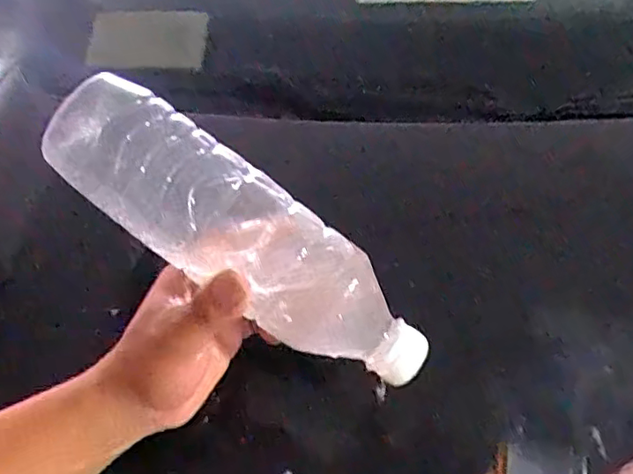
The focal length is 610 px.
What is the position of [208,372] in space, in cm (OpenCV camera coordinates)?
(-6.3, 7.9, 35.4)

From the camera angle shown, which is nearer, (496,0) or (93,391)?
(93,391)

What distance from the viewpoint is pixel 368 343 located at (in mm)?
337

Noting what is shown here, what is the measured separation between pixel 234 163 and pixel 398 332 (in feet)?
0.426

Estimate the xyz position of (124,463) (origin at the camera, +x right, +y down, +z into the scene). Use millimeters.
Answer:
(-117, 138, 371)

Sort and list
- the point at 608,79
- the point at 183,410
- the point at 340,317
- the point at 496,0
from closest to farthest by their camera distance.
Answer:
1. the point at 340,317
2. the point at 183,410
3. the point at 496,0
4. the point at 608,79

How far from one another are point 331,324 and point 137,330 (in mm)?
114

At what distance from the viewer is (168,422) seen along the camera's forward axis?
0.355 m

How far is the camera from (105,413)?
33.2cm

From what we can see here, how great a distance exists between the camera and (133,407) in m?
0.336

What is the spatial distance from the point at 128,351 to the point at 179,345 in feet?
0.134

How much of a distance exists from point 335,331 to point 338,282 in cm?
3.0

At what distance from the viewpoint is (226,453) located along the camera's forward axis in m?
0.375

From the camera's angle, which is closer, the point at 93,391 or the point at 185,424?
the point at 93,391

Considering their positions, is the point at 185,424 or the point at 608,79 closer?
the point at 185,424

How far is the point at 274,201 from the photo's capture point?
328 millimetres

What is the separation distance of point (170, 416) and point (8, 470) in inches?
3.41

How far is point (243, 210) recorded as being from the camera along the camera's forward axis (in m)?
0.339

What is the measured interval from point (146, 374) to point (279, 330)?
77 millimetres

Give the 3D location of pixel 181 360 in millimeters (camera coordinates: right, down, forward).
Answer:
(-73, 67, 327)

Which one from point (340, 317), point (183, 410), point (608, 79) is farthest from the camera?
point (608, 79)

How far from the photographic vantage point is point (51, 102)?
369 millimetres

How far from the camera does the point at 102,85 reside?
32.5 centimetres
